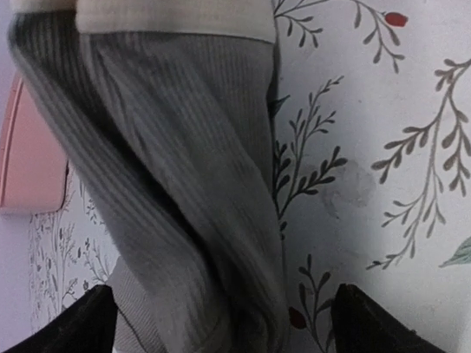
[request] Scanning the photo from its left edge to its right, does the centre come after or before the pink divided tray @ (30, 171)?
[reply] after
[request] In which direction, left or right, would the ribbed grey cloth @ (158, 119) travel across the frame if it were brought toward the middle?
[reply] right
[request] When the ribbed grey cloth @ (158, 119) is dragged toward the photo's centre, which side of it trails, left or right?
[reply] left
